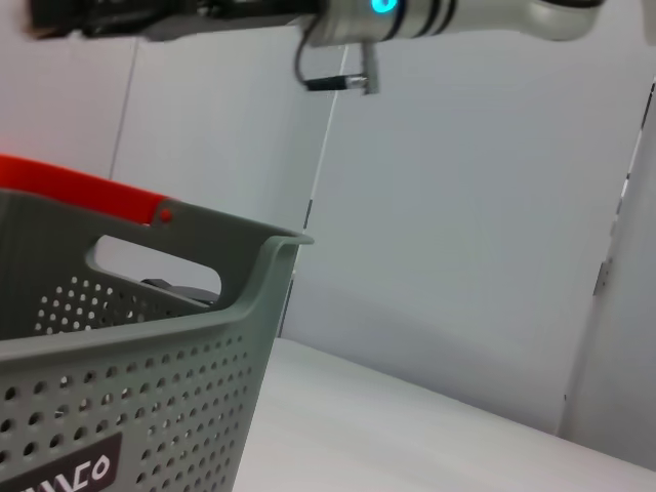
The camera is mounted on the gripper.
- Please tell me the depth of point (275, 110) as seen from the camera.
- 76.1 centimetres
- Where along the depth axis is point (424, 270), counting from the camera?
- 85.0 centimetres
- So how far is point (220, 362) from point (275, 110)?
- 51.4 centimetres
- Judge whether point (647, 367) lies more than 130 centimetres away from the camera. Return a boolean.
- false
